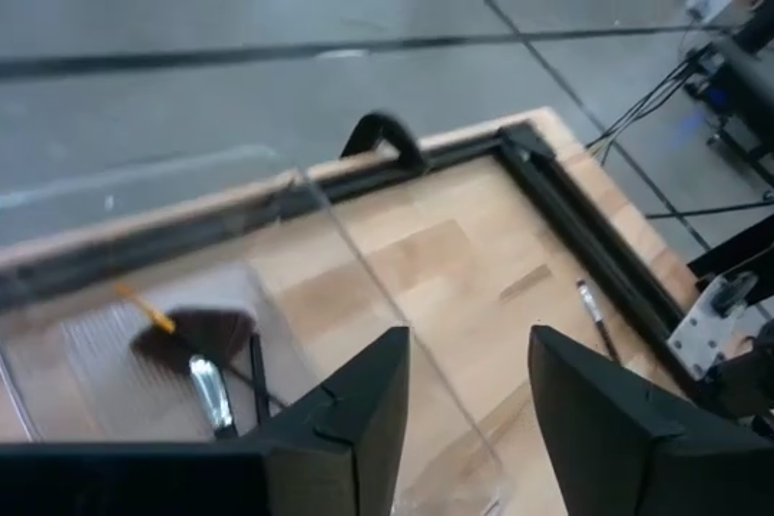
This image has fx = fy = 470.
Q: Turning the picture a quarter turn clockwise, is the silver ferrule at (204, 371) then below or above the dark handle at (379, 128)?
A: above
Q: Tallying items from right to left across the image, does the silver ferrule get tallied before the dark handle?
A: no
